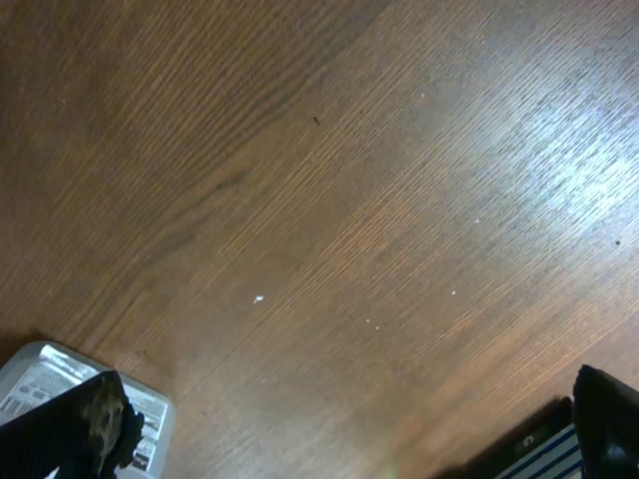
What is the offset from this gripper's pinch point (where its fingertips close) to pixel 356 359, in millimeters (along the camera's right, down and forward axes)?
(24, 55, 227)

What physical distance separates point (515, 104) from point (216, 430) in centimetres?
31.8

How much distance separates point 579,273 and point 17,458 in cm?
33.0

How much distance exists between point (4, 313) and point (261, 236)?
0.177 m

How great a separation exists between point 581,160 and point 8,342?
1.294 ft

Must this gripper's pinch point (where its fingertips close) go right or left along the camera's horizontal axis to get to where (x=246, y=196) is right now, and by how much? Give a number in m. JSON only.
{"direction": "left", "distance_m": 0.047}

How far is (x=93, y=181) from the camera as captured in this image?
0.253 meters

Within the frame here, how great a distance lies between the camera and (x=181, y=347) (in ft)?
1.009

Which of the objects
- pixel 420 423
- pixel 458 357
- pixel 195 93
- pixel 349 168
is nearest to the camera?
pixel 195 93

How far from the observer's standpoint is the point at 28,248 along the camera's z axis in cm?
26.8

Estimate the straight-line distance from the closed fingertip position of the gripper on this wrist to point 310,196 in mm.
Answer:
180

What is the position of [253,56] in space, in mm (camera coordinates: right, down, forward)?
(-35, -97, 229)

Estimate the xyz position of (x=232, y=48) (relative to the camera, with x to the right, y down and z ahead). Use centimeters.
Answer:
(-4.5, -10.0, 22.6)

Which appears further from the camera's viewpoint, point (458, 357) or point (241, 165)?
point (458, 357)

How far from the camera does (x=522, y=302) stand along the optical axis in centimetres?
30.9

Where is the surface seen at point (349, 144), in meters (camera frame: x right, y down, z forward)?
(0.018, -0.055, 0.252)

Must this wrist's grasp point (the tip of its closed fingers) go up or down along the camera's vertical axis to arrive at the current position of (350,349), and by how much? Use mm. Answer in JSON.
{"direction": "down", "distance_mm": 46}

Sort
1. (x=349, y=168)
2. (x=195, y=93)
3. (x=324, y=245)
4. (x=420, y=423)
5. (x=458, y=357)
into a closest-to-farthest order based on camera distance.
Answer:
1. (x=195, y=93)
2. (x=349, y=168)
3. (x=324, y=245)
4. (x=458, y=357)
5. (x=420, y=423)

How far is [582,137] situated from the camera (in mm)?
257

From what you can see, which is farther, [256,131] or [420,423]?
[420,423]

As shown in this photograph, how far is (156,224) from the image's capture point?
26.6 centimetres

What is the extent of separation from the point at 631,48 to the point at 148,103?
0.272 metres

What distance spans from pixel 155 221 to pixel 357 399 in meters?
0.203

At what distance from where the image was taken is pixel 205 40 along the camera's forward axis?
224 millimetres

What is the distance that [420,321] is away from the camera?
310 mm

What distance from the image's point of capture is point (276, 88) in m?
0.236

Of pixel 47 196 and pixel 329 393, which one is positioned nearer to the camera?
pixel 47 196
